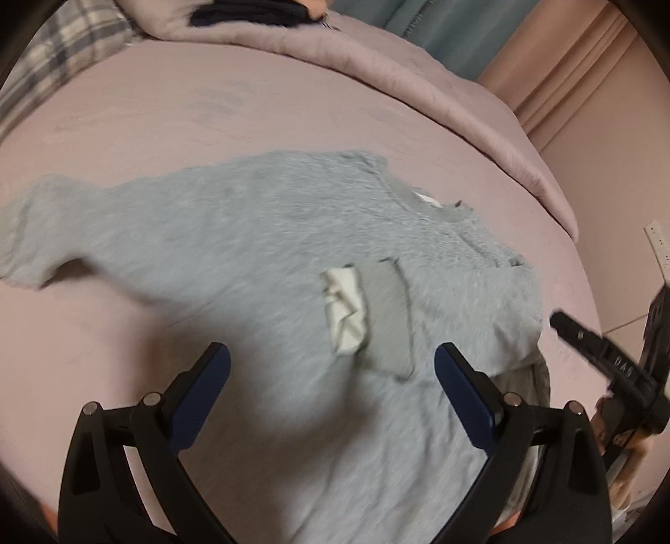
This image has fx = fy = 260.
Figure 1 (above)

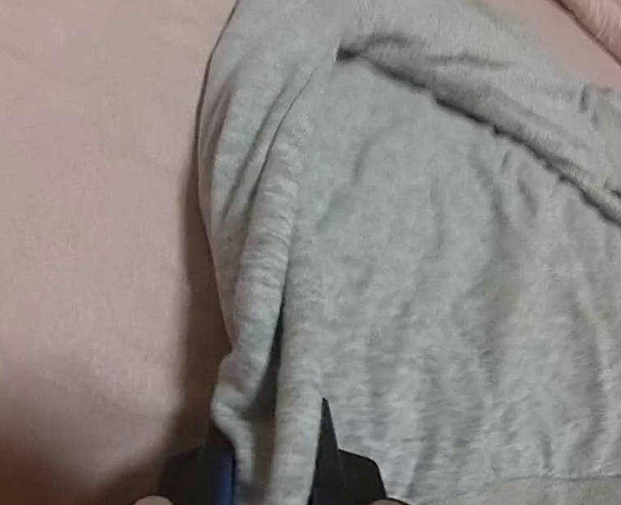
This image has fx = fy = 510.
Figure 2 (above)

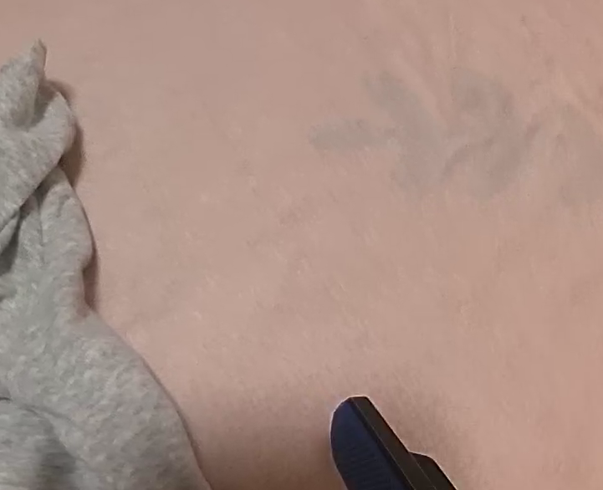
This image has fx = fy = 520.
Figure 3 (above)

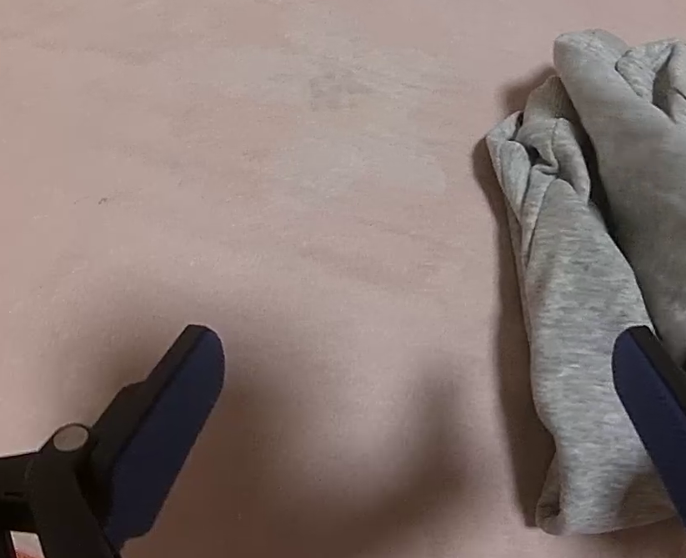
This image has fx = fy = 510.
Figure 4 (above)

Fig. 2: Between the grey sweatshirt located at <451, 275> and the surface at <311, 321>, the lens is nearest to the surface at <311, 321>.
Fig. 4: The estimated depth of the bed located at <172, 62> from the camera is 9 inches.
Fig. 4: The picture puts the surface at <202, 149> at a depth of 9 inches.
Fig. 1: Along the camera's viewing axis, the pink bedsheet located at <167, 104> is 9 inches out.
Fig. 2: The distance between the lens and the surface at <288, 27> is 8 inches.
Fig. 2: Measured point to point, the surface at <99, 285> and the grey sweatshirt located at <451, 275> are 5 inches apart.
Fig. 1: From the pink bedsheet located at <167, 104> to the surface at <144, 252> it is 9 inches.
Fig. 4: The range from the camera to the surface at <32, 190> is 8 inches.
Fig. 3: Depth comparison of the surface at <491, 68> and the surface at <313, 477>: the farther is the surface at <491, 68>.
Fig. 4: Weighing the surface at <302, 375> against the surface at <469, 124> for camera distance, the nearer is the surface at <302, 375>.
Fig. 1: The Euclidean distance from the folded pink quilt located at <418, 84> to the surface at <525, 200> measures 17 inches.
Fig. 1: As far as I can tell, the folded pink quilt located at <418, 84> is 17 inches from the camera.
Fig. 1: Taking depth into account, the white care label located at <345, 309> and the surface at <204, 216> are 5 inches apart.
